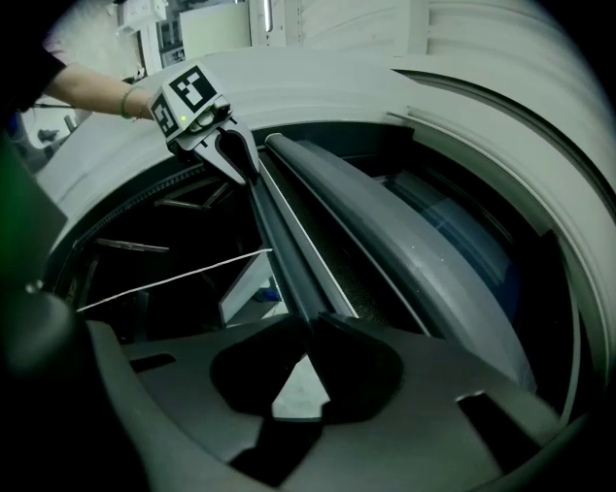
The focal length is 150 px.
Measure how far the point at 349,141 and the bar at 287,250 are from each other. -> 0.523 meters
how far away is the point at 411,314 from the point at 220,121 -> 0.332 meters
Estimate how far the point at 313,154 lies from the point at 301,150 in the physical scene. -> 0.026 meters
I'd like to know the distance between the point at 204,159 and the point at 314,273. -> 0.214 meters
